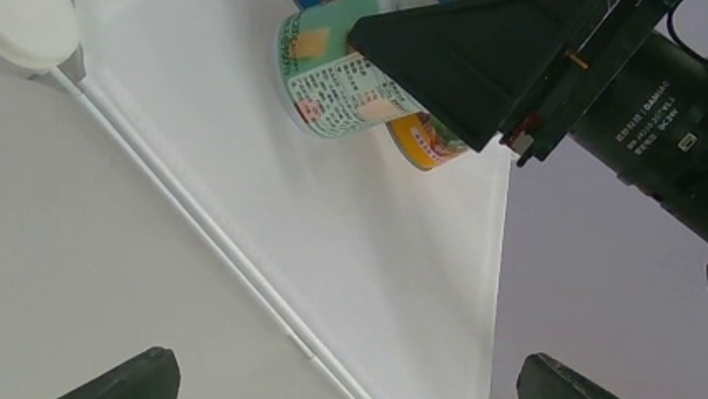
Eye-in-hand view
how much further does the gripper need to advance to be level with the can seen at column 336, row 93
About 18.3 cm.
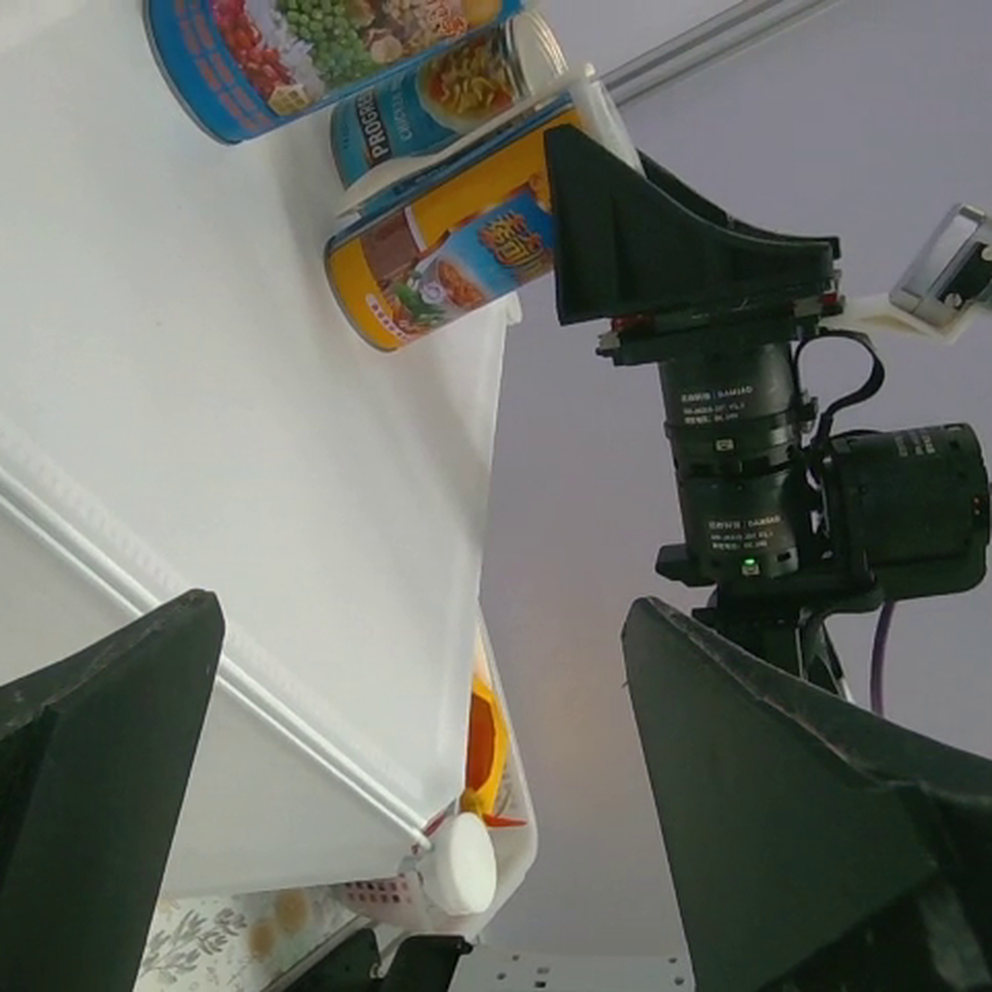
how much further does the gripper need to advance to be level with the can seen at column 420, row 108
About 33.3 cm.
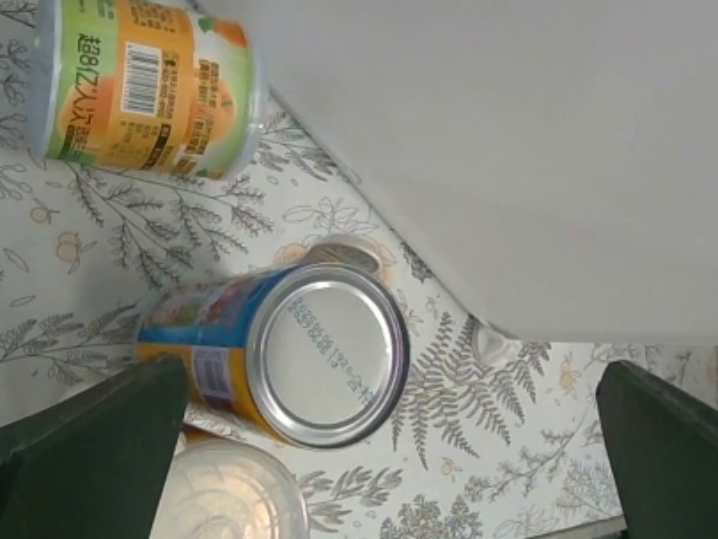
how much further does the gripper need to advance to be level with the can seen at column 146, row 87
About 15.5 cm.
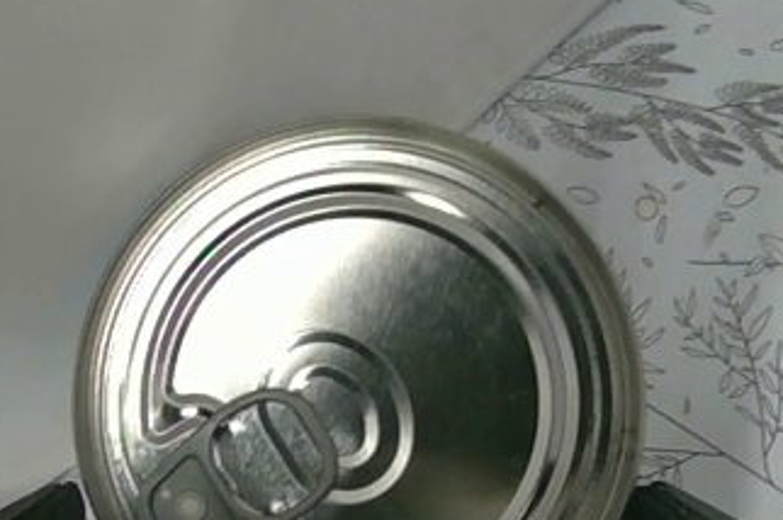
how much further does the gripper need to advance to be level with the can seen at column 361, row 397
About 0.8 cm.
